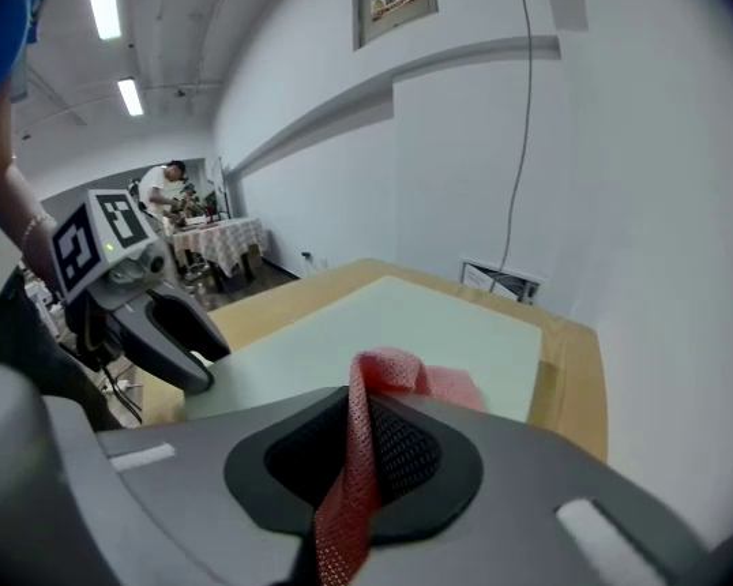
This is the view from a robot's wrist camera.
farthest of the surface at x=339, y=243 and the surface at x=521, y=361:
The surface at x=339, y=243
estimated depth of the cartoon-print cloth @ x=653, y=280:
Not in view
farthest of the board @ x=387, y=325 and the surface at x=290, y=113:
The surface at x=290, y=113
